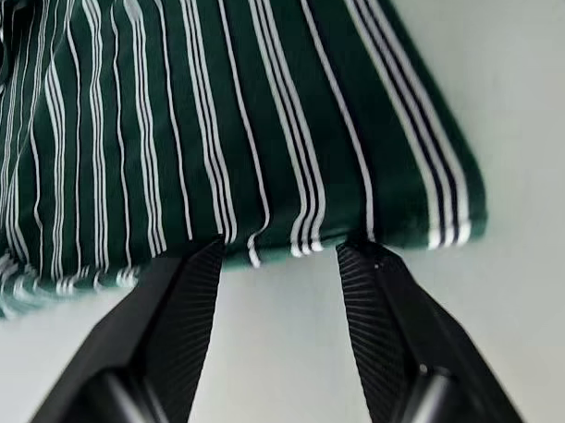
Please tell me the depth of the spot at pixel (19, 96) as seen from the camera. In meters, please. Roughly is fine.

0.23 m

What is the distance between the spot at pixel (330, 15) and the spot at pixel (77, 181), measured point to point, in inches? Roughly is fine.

7 in

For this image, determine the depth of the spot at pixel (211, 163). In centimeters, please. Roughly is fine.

13 cm

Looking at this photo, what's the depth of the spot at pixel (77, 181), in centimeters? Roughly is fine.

18 cm

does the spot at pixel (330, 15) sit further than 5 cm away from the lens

yes

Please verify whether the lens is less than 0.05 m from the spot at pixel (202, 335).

no

